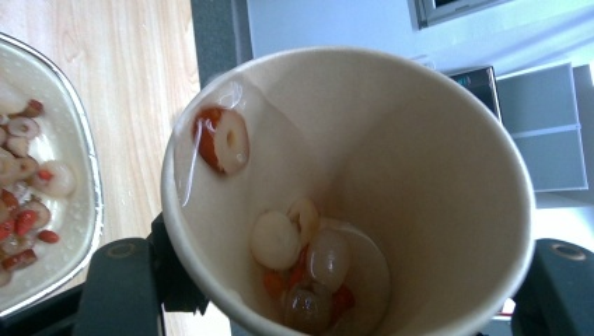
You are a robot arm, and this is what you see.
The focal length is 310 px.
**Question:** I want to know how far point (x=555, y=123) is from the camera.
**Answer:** Around 67.9in.

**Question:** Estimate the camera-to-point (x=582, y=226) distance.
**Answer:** Estimated at 72.0in.

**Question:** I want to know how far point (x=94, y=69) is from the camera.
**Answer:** 13.0in from the camera.

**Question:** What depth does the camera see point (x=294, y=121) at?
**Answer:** About 4.3in.

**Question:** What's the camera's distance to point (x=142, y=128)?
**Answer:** The camera is 14.6in from point (x=142, y=128).

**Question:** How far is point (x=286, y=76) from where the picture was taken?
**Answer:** The depth is 3.7in.

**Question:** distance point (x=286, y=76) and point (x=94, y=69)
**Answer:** Roughly 13.0in.

